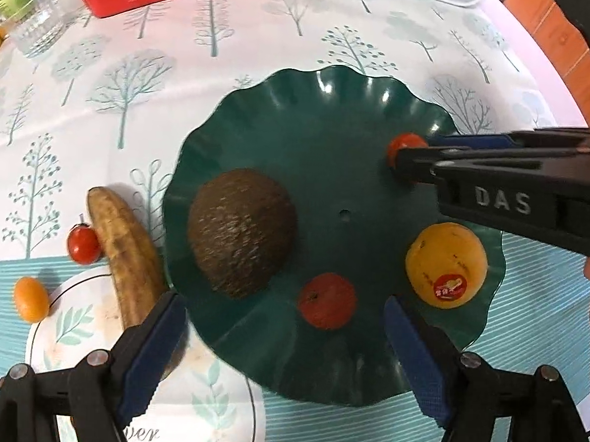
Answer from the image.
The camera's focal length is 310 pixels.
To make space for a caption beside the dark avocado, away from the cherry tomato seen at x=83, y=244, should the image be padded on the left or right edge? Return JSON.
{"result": "right"}
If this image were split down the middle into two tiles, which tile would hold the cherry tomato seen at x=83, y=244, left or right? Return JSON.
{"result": "left"}
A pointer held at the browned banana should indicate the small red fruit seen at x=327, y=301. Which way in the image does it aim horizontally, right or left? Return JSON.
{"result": "right"}
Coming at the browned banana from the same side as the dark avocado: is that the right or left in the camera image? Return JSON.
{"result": "right"}
